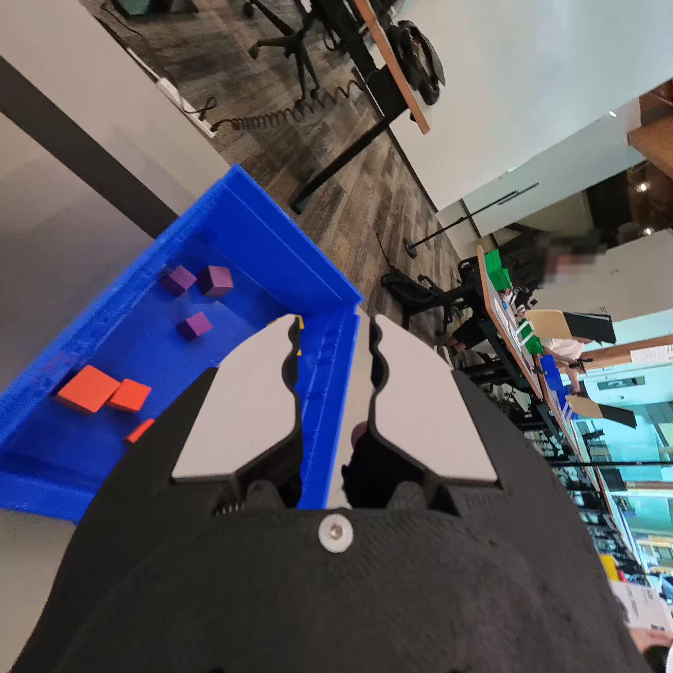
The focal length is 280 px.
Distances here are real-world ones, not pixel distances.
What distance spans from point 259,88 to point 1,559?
2.425 m

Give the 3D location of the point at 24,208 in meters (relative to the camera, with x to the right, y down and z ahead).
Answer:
(-0.250, -0.103, 0.227)

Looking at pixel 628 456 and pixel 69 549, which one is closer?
pixel 69 549

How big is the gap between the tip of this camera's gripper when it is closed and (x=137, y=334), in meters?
0.214

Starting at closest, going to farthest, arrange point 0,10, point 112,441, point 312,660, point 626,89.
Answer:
point 312,660 → point 112,441 → point 0,10 → point 626,89

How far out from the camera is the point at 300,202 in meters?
1.754

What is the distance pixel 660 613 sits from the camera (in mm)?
947

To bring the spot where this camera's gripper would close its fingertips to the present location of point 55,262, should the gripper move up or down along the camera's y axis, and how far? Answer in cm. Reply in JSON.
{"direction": "up", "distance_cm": 5.2}

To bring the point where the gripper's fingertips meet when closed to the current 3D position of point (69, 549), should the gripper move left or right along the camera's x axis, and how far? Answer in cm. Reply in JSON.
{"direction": "left", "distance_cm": 4.7}

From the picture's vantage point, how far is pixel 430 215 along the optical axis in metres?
4.234

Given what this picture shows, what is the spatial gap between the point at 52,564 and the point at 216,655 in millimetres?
249

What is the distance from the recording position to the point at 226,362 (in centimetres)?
9.5

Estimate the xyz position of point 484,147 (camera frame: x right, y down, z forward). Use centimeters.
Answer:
(191.1, -243.9, 363.5)

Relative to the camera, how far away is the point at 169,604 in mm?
41

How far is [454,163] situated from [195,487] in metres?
4.769

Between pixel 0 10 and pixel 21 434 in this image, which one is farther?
pixel 0 10

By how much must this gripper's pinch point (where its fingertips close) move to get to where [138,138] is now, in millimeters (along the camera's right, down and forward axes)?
(-222, -214, 173)

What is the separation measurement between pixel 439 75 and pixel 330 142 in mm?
1296

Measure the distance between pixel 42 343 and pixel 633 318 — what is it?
23.749 ft

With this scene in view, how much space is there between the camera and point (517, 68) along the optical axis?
10.032ft

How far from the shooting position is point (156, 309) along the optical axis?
27.7 centimetres

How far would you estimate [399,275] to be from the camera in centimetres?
245.4

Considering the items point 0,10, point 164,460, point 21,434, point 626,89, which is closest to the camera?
point 164,460

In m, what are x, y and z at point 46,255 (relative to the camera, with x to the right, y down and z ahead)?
(-0.234, -0.066, 0.228)

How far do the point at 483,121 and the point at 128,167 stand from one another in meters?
4.462

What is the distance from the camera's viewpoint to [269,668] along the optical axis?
0.119 ft
